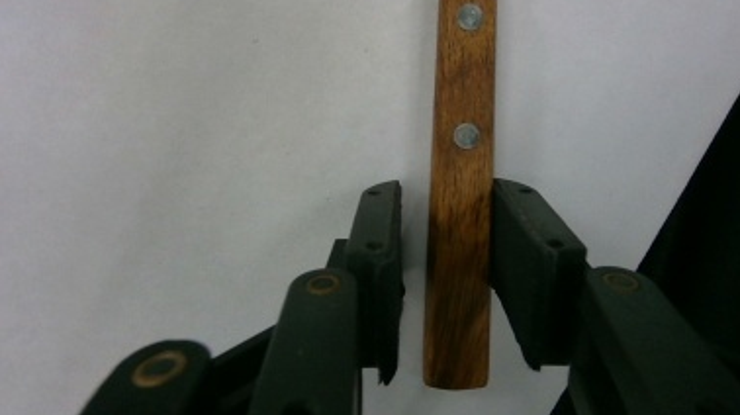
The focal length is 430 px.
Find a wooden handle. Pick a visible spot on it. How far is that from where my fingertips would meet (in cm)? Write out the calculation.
Where the fingertips would meet: pixel (447, 214), depth ≈ 11.4 cm
Wooden handle: pixel (462, 194), depth ≈ 8.9 cm
Forward = object depth - fingertip depth = 8.9 - 11.4 = -2.5 cm
Right of the fingertips ≈ 0.1 cm
Down from the fingertips ≈ -0.6 cm
Distance = √(forward² + right² + down²) = √((-2.5)² + 0.1² + (-0.6)²) = 2.6 cm
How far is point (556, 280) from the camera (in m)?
0.069
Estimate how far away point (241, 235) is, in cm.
11.0
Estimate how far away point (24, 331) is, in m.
0.110
